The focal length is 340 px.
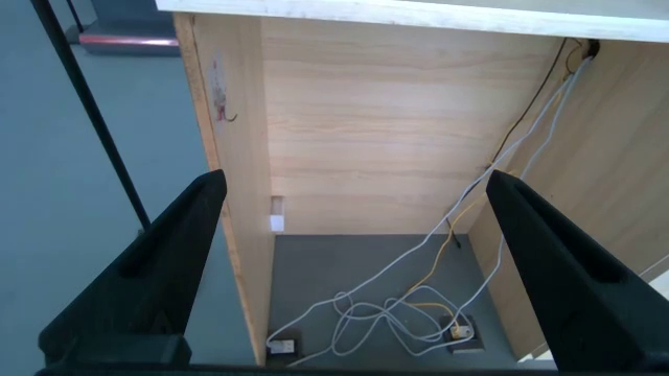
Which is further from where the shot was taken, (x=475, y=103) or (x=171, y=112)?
(x=171, y=112)

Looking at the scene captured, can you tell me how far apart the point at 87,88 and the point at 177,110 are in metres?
1.23

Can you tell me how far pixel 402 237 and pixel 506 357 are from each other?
478mm

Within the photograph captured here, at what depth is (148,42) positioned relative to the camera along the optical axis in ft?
6.93

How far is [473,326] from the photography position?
1.09 meters

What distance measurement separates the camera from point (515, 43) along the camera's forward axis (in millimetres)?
807

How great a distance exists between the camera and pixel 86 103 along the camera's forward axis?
2.294ft

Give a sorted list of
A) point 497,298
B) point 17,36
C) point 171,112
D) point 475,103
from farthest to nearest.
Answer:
point 17,36
point 171,112
point 497,298
point 475,103

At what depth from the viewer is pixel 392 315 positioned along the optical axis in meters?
1.09

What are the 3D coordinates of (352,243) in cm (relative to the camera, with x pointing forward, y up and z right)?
(123.5, -17.0, 6.2)

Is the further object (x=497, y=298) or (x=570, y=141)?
(x=497, y=298)

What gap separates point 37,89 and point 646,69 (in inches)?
95.05

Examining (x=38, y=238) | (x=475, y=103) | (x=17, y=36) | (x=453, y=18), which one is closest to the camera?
(x=453, y=18)

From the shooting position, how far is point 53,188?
4.687ft

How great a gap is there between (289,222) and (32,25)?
2226 millimetres

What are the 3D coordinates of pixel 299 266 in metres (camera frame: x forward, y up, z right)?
(1.156, -0.235, -0.118)

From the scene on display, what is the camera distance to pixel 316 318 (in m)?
1.06

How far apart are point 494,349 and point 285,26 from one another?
3.477 ft

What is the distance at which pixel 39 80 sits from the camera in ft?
6.00

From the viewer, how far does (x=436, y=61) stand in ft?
2.69

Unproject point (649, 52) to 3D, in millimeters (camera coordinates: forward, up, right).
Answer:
(680, 278, 606)

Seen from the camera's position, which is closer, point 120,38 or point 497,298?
point 497,298

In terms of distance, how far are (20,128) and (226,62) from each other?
1.79 m
